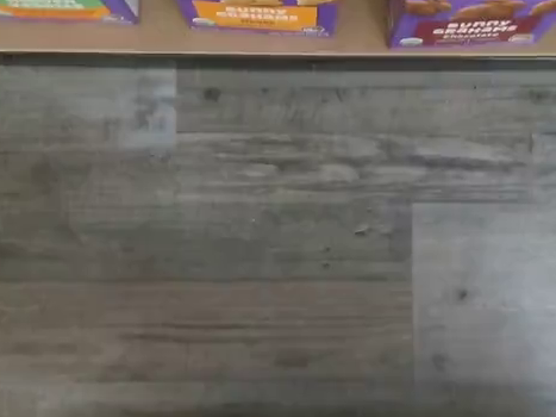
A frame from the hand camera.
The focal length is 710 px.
Looking through the camera, point 357,257 is about 74.3 centimetres away.
Point 516,93 has a depth from the camera of 75.2 centimetres.
In this image, the depth of point 516,122 is roughly 75.0 centimetres.
The camera depth at point 269,74 is 76.2 centimetres.
The 3D distance between point 122,74 and point 516,122 comes to 41.7 centimetres.
From the viewpoint of this photo, point 543,53 is 68.8 centimetres away.
